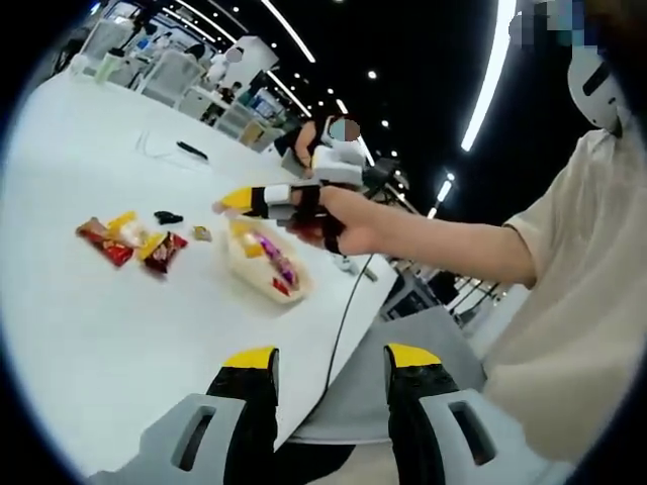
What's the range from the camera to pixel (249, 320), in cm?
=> 27.8 centimeters
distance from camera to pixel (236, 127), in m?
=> 2.586 meters
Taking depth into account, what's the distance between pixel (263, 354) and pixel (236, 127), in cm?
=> 334.1 centimeters
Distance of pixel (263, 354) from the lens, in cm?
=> 9.4 centimeters
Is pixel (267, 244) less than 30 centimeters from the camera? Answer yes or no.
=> No
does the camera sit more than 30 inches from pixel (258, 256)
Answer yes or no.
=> No
